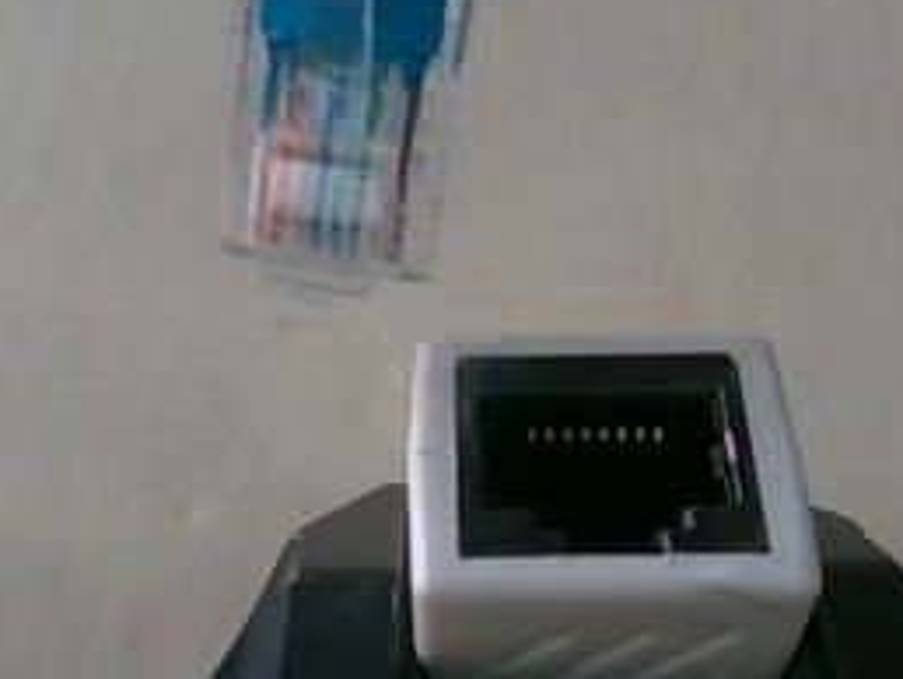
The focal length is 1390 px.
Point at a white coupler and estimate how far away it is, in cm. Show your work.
Location: (603, 561)
Endpoints: (410, 610), (816, 597)
Size in the image = √((816 − 410)² + (610 − 597)²) = 406 px
Physical size ≈ 2.0 cm
Depth = focal length × physical size ÷ size in the image = 1390 × 2.0 ÷ 406 = 6.8 cm
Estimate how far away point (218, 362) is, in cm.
11.3
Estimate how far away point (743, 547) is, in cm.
7.1
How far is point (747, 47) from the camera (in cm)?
13.7
